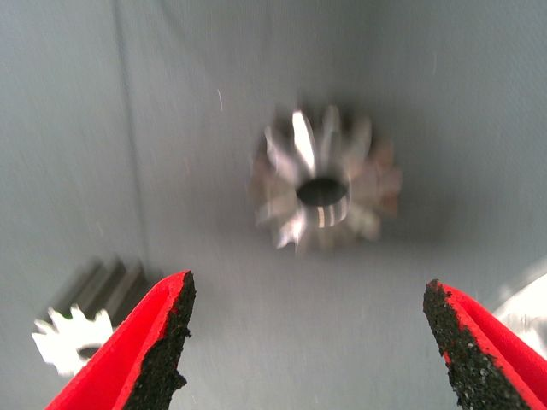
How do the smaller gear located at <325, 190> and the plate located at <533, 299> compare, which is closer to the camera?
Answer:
the smaller gear
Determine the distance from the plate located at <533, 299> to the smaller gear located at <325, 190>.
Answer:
4.5 in
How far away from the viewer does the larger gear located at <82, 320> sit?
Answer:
4.8 in
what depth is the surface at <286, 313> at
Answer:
6.3 in
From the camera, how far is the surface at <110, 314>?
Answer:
5.0 in
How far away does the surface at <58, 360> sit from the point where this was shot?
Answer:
5.3 in
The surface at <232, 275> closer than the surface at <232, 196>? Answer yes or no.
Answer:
no
